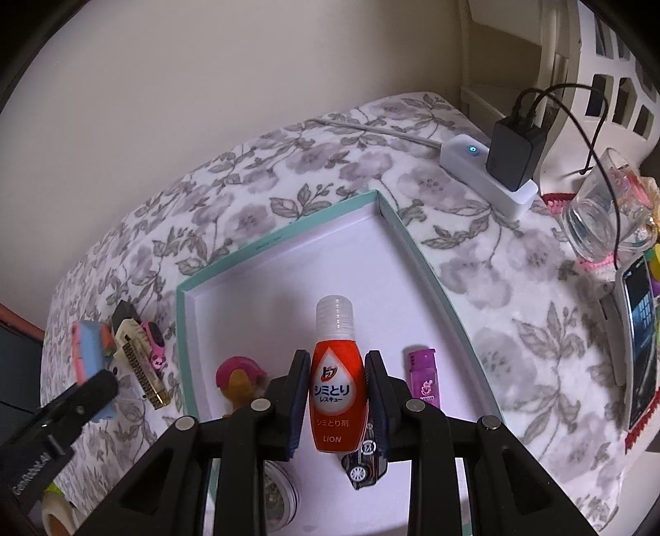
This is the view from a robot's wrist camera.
The estimated depth of the orange bottle from the camera is 4.1 inches.
A gripper closing on the orange bottle needs an opening of about 0.9 inches.
